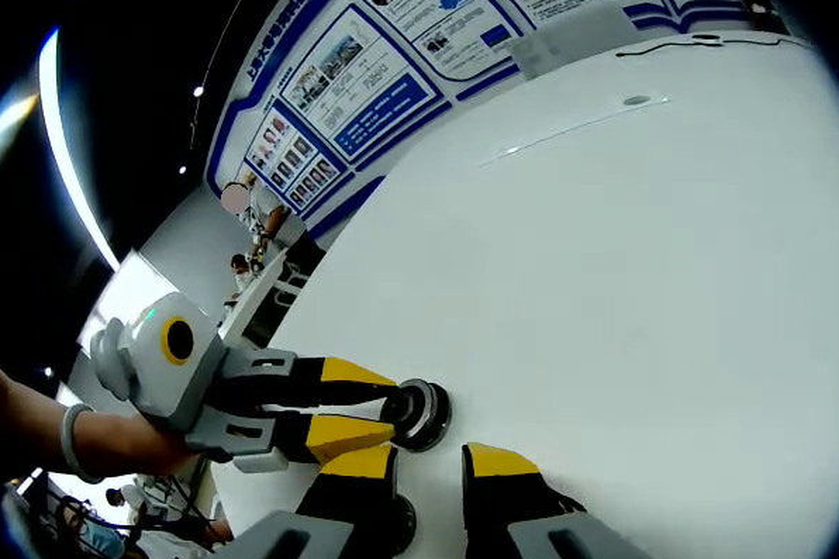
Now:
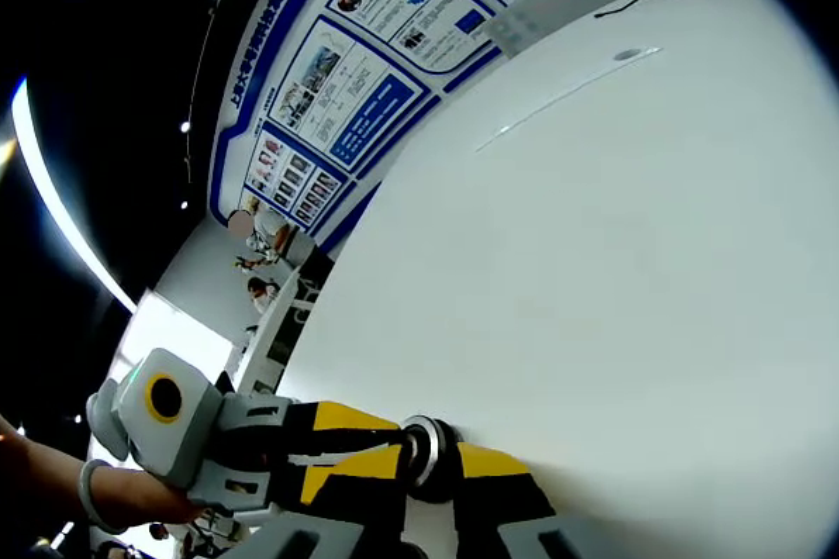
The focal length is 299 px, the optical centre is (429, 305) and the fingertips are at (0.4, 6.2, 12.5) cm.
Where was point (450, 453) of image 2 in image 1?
[442, 413]
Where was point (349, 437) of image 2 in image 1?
[354, 389]
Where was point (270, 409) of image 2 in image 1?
[276, 360]
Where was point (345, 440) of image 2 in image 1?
[350, 391]
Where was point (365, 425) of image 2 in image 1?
[368, 380]
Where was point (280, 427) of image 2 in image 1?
[287, 377]
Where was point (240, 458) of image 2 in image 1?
[242, 405]
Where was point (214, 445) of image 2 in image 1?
[216, 392]
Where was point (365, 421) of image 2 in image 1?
[368, 377]
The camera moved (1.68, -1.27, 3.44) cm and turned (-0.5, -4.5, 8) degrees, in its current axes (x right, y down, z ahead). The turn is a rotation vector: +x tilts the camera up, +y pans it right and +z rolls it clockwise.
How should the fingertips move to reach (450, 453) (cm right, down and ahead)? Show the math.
In image 1: (442, 413)
Lens distortion: too large to triangulate
Depth by eye ~ 12.4 cm
Right of the camera ~ 1.0 cm
Down from the camera ~ 6.8 cm
From the fingertips = (right, down, depth) - fingertips = (1.0, 6.8, 12.4) - (0.4, 6.2, 12.5) = (0.6, 0.6, -0.1) cm
Between the fingers? yes
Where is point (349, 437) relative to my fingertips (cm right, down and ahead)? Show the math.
In image 1: (354, 389)
Lens distortion: too large to triangulate
Depth by eye ~ 13.9 cm
Right of the camera ~ -4.1 cm
Down from the camera ~ 6.8 cm
From the fingertips = (right, down, depth) - fingertips = (-4.1, 6.8, 13.9) - (0.4, 6.2, 12.5) = (-4.5, 0.6, 1.4) cm
Between the fingers? maybe
